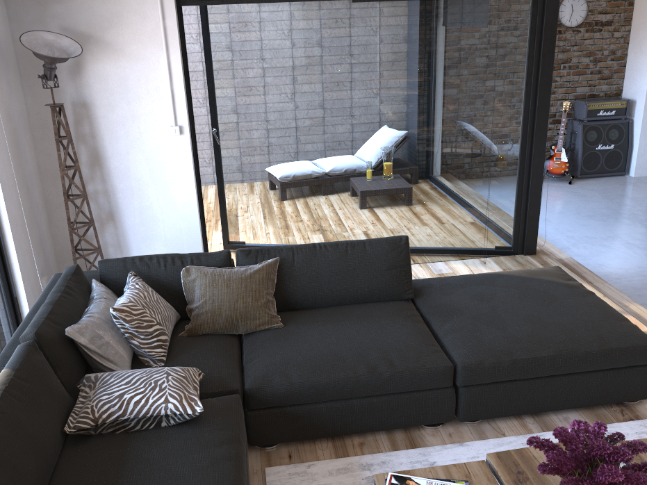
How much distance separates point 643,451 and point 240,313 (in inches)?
72.6

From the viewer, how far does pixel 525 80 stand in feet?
14.7

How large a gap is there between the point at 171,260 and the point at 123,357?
2.16ft

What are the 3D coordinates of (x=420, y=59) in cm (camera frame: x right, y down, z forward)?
(71, -135, 455)

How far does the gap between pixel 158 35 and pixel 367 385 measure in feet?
8.35

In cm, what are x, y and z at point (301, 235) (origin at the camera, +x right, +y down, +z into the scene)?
(-18, -6, 517)

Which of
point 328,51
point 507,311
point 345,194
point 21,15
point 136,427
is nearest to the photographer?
point 136,427

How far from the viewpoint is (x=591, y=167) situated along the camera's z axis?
25.4 feet

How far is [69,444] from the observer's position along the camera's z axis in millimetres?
2318

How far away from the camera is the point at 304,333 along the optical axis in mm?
3037

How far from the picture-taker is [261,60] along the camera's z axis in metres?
4.72

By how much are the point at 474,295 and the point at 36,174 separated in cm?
284

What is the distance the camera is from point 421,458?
8.86 ft

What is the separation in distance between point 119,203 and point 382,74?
6.97ft

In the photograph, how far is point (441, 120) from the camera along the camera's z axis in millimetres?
4679

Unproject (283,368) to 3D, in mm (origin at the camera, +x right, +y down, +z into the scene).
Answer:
(-181, 568, 2767)

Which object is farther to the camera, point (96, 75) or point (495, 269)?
point (495, 269)

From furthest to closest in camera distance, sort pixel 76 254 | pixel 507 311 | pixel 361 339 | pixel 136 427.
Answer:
pixel 76 254, pixel 507 311, pixel 361 339, pixel 136 427

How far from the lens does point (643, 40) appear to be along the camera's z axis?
7376 millimetres

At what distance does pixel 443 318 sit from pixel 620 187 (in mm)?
5155

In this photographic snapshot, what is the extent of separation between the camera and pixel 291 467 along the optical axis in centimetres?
268

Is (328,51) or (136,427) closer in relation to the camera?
(136,427)

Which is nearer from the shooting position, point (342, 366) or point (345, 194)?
point (342, 366)
